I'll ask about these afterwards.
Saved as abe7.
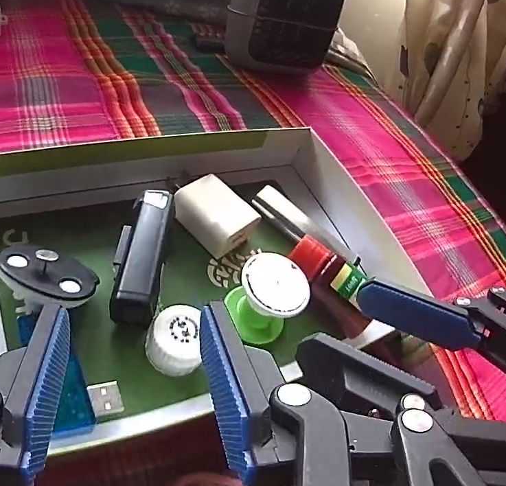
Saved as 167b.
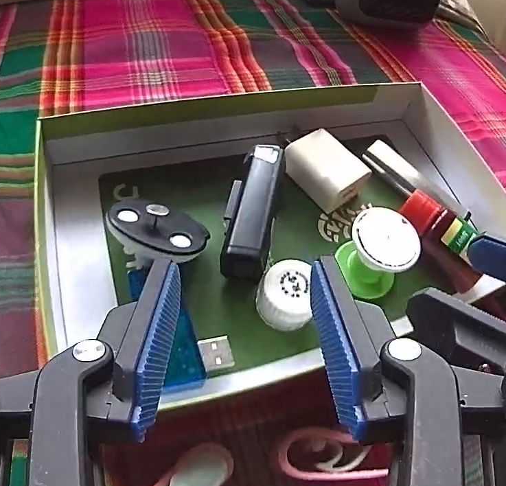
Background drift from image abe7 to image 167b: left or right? Right.
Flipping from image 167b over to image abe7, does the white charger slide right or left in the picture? Left.
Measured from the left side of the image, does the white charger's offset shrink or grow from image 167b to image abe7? Shrink.
